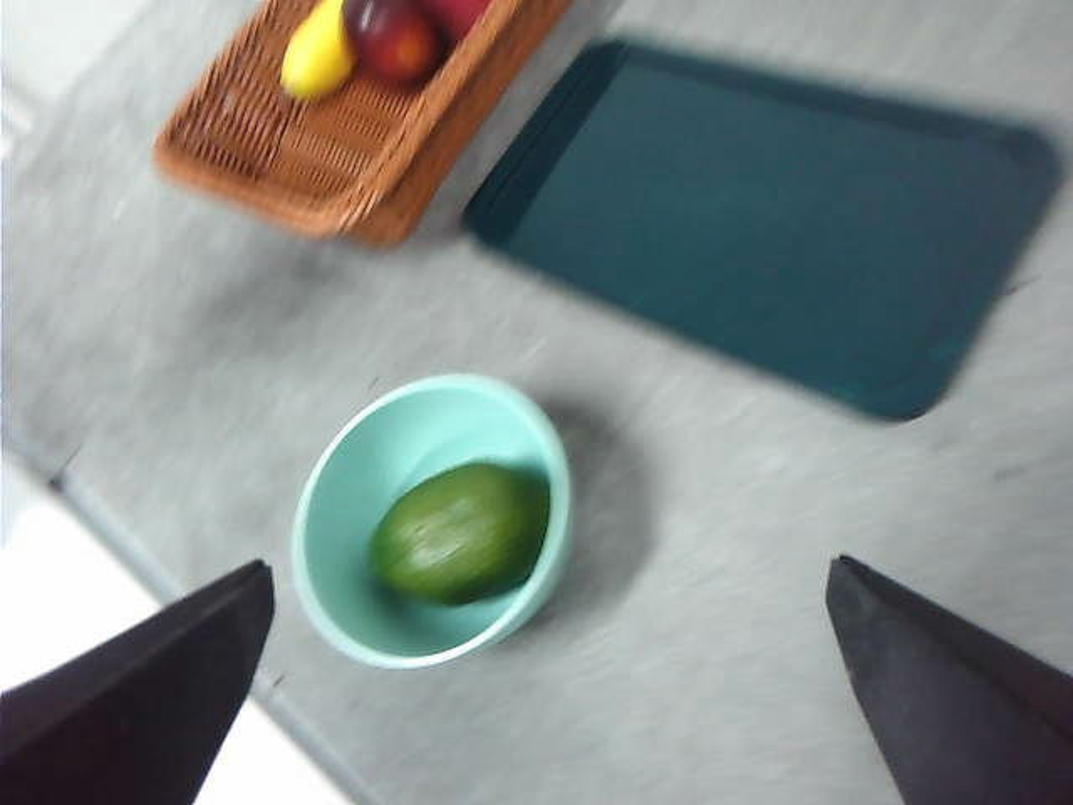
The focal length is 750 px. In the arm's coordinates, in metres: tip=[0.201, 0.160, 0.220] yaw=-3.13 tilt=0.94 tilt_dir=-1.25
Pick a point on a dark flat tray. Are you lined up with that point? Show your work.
Dark flat tray: at (772, 208)
Spot straight below the gripper: (747, 720)
Offset right in the picture ≈ 0.041 m
Offset up in the picture ≈ 0.230 m
Picture right, in the arm's axes = (cos(yaw), sin(yaw)) = (cos(-3.13), sin(-3.13)) = (-1.000, -0.012)
Picture up, in the arm's axes = (-sin(yaw), cos(yaw)) = (0.012, -1.000)
Move = offset right * picture right + offset up * picture up = 0.041 * (-1.000, -0.012) + 0.230 * (0.012, -1.000) = (-0.038, -0.230) m
Goal = tip + move = (0.201, 0.160) + (-0.038, -0.230) = (0.163, -0.070) m
Length of the move = sqrt((-0.038)^2 + (-0.230)^2) = 0.233 m
Lined up (within 0.02 m)? 0.233 >= 0.02, so no
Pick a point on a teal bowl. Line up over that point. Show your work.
Teal bowl: at (344, 505)
Spot straight below the gripper: (747, 720)
Offset right in the picture ≈ -0.156 m
Offset up in the picture ≈ 0.086 m
Picture right, in the arm's axes = (cos(yaw), sin(yaw)) = (cos(-3.13), sin(-3.13)) = (-1.000, -0.012)
Picture up, in the arm's axes = (-sin(yaw), cos(yaw)) = (0.012, -1.000)
Move = offset right * picture right + offset up * picture up = -0.156 * (-1.000, -0.012) + 0.086 * (0.012, -1.000) = (0.157, -0.084) m
Goal = tip + move = (0.201, 0.160) + (0.157, -0.084) = (0.358, 0.076) m
Length of the move = sqrt(0.157^2 + (-0.084)^2) = 0.178 m
Lined up to begin with (within 0.02 m)? 0.178 >= 0.02, so no
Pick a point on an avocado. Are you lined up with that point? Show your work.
Avocado: at (456, 530)
Spot straight below the gripper: (747, 720)
Offset right in the picture ≈ -0.094 m
Offset up in the picture ≈ 0.064 m
Picture right, in the arm's axes = (cos(yaw), sin(yaw)) = (cos(-3.13), sin(-3.13)) = (-1.000, -0.012)
Picture up, in the arm's axes = (-sin(yaw), cos(yaw)) = (0.012, -1.000)
Move = offset right * picture right + offset up * picture up = -0.094 * (-1.000, -0.012) + 0.064 * (0.012, -1.000) = (0.095, -0.063) m
Goal = tip + move = (0.201, 0.160) + (0.095, -0.063) = (0.296, 0.097) m
Length of the move = sqrt(0.095^2 + (-0.063)^2) = 0.114 m
Lined up (within 0.02 m)? 0.114 >= 0.02, so no
